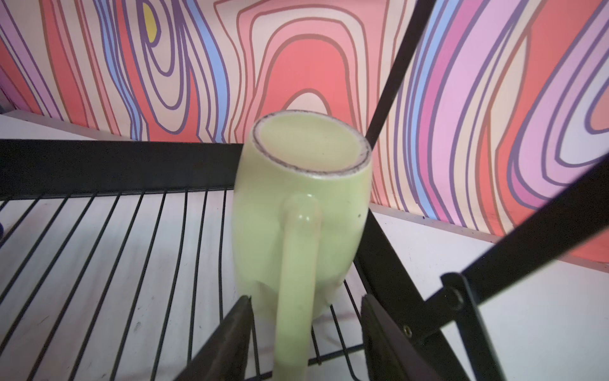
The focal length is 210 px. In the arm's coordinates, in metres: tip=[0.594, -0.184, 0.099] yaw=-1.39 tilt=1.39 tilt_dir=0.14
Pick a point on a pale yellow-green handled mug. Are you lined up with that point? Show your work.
Pale yellow-green handled mug: pixel (303, 183)
Going straight down, the gripper lands at: (304, 310)
Gap right in the picture ≈ -0.010 m
Gap up in the picture ≈ 0.021 m
Picture right, in the arm's axes = (cos(yaw), sin(yaw)) = (cos(-1.39), sin(-1.39)) = (0.180, -0.984)
Picture up, in the arm's axes = (-sin(yaw), cos(yaw)) = (0.984, 0.180)
Move = gap right × picture right + gap up × picture up = -0.010 × (0.180, -0.984) + 0.021 × (0.984, 0.180) = (0.019, 0.014) m
Target = tip + move = (0.594, -0.184) + (0.019, 0.014) = (0.613, -0.170) m
Distance to move = √(0.019² + 0.014²) = 0.024 m
Lined up (within 0.02 m)? 0.024 ≥ 0.02, so no
